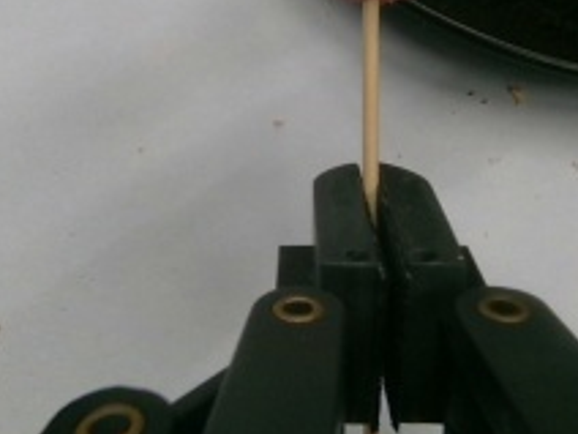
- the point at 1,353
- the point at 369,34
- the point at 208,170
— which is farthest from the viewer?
the point at 208,170

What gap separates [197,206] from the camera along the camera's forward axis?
150mm

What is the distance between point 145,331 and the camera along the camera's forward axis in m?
0.136

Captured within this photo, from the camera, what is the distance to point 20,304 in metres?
0.137

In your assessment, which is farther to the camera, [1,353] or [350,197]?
[1,353]

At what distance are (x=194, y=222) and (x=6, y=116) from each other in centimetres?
6.0

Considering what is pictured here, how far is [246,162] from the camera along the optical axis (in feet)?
0.513

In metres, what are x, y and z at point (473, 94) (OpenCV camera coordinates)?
(0.054, -0.036, 0.171)

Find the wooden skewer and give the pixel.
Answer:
(369, 85)

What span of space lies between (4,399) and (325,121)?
0.335 feet

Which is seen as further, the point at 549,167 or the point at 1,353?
the point at 549,167

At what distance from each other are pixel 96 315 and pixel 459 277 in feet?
0.298

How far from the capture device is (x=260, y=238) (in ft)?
0.483

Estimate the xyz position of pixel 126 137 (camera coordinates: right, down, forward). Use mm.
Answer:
(-43, -21, 158)

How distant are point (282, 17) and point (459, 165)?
0.233 ft

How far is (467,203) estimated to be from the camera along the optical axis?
0.508ft

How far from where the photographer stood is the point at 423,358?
78mm

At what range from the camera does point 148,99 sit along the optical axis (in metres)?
0.164
